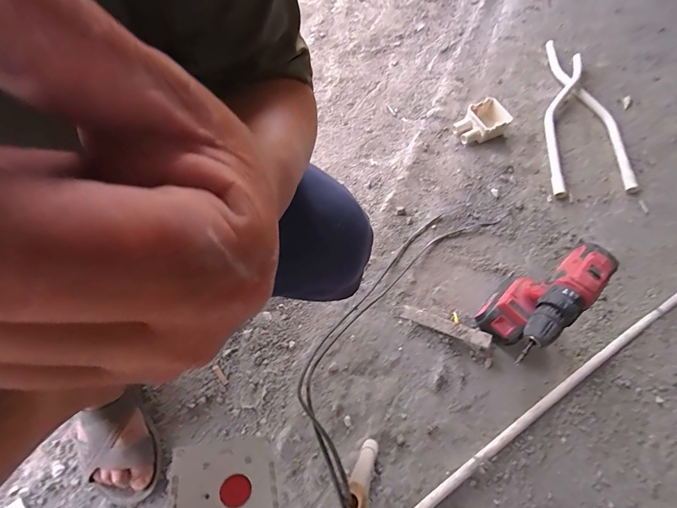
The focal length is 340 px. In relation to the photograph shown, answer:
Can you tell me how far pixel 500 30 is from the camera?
3.474 feet

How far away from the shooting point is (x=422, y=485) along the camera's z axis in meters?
0.547

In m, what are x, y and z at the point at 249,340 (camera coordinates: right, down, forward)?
(-0.168, 0.162, 0.642)

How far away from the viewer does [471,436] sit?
0.574 m

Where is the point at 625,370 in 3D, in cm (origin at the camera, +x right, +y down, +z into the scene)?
(51.5, 20.8, 61.3)

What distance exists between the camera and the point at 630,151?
805 millimetres

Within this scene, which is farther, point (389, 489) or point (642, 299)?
point (642, 299)

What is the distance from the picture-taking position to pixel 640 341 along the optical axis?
2.063ft

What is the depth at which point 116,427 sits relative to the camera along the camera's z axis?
1.746ft

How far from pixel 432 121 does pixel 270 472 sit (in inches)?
32.56

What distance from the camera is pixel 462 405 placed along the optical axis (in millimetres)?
595

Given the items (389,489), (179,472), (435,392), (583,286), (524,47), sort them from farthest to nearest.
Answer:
(524,47) > (435,392) > (389,489) > (583,286) > (179,472)

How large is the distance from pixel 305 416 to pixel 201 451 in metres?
0.309

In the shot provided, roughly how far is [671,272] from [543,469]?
48.6cm

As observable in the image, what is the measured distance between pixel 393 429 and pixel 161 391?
1.349 ft

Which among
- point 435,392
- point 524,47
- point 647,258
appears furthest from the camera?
point 524,47

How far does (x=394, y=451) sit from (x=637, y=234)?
2.150 ft

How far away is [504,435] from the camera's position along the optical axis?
22.45 inches

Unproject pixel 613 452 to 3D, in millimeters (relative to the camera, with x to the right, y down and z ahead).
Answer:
(453, 327, 564)

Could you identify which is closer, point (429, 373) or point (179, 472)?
point (179, 472)

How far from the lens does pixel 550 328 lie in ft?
1.368

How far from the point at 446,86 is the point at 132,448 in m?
1.055

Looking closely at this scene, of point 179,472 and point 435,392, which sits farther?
point 435,392
